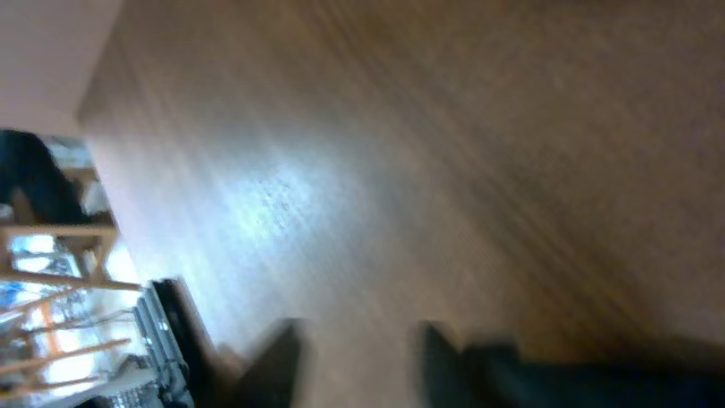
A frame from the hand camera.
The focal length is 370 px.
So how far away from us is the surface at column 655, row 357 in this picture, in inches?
Around 7.3 inches
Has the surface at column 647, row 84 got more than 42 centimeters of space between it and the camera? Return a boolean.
False
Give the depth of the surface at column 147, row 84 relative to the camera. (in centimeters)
Around 45.3 centimeters
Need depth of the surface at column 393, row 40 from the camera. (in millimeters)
Around 269 millimeters
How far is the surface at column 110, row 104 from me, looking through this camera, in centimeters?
Around 50.4 centimeters
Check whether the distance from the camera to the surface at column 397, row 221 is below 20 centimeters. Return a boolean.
False
